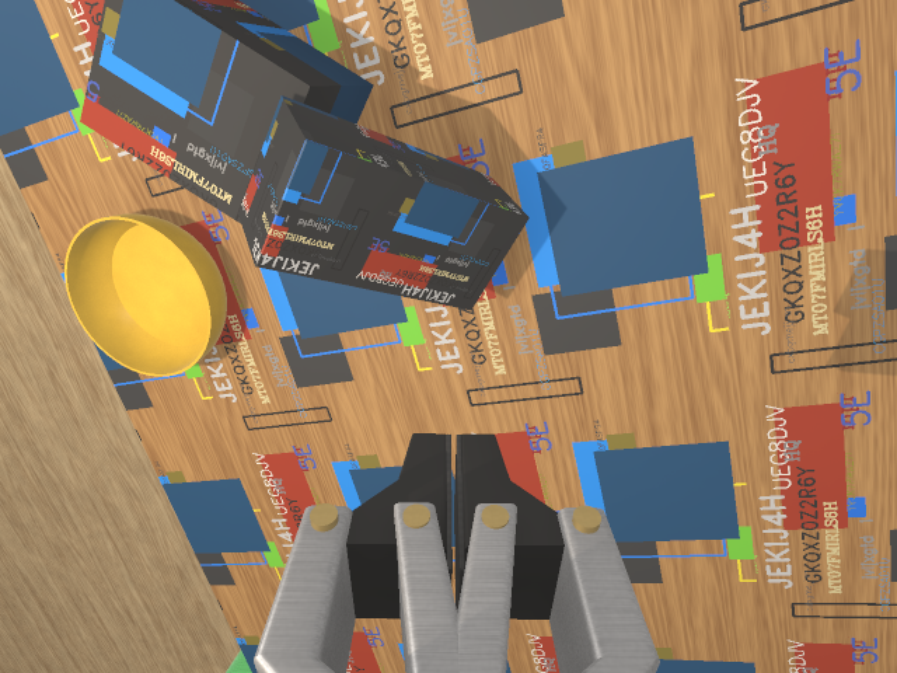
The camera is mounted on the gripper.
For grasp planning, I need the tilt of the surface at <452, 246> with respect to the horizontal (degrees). 43
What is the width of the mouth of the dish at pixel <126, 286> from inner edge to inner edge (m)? 0.097
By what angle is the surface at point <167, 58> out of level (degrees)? 0
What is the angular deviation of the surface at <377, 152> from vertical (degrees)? 0
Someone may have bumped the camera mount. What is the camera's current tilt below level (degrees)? 63
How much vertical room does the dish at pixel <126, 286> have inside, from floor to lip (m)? 0.027
